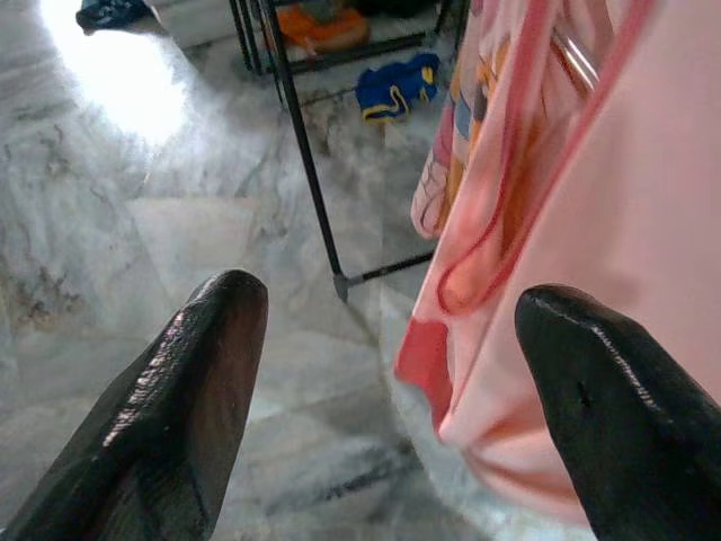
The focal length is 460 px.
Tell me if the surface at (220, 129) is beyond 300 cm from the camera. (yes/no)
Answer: no
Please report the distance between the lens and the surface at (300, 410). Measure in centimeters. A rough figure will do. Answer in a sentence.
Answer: The distance from the camera to the surface at (300, 410) is 79 cm.
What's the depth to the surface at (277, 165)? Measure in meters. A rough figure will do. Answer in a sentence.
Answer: The camera is separated from the surface at (277, 165) by 1.11 m.
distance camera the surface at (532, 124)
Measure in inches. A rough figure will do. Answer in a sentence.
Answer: From the lens, the surface at (532, 124) is about 10 in away.
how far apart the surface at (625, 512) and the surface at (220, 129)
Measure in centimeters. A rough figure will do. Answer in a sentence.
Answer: The direct distance between the surface at (625, 512) and the surface at (220, 129) works out to 128 cm.
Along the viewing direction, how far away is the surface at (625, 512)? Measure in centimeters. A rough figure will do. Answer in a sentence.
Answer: Measured from the camera, the surface at (625, 512) is 7 cm away.
